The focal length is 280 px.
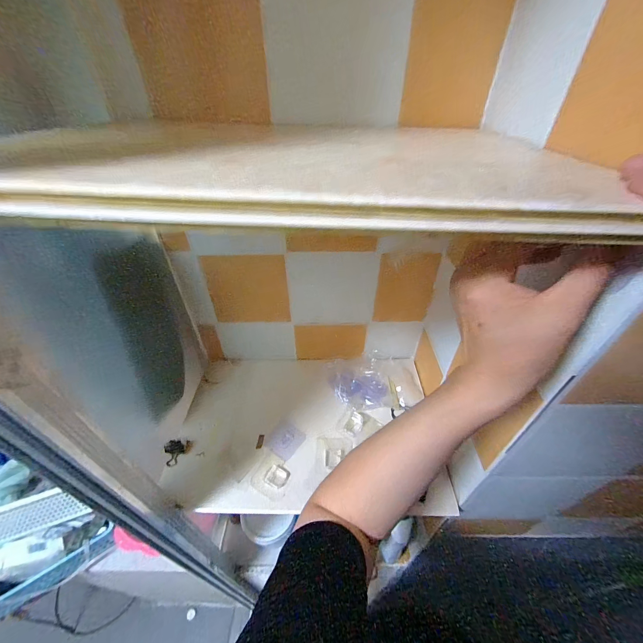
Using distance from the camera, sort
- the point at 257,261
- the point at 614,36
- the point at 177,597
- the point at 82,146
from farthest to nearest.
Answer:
the point at 177,597 > the point at 257,261 > the point at 82,146 > the point at 614,36

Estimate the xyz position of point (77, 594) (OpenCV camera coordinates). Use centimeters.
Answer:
(-89.1, 99.8, 103.2)

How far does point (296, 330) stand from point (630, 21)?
521 mm

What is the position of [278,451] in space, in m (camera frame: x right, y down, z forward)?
(-0.071, 0.213, 0.465)

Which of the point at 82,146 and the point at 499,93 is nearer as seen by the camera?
the point at 82,146

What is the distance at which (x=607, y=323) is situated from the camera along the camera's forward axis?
7.57 inches

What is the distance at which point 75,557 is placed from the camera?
62.3cm

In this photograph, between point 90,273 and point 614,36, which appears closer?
point 614,36

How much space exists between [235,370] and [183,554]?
30.4 centimetres

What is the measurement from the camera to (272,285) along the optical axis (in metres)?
0.560

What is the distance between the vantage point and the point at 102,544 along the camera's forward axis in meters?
0.662

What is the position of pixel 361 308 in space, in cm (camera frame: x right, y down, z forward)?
(8.0, -2.7, 56.7)

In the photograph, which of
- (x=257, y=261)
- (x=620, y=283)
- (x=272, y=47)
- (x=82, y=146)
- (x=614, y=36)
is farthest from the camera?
(x=257, y=261)

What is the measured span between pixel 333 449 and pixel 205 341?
1.077 ft

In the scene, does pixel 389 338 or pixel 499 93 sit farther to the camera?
pixel 389 338

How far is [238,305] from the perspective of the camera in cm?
57.5

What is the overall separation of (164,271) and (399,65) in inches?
16.94

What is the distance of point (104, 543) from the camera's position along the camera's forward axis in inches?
26.16

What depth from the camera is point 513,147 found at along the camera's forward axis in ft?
0.863

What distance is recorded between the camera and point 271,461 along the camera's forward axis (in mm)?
451

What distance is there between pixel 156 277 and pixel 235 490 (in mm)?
348

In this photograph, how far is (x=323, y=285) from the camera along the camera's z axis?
1.856ft

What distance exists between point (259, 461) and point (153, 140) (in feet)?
1.496
